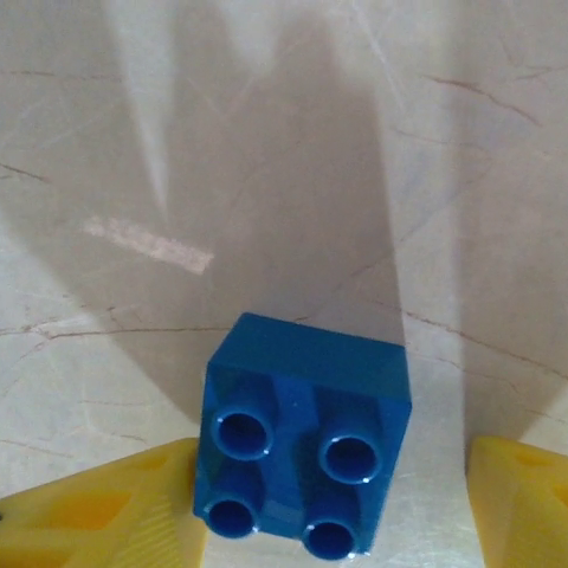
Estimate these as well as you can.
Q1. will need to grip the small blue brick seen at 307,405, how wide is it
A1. Best guess: 29 mm.

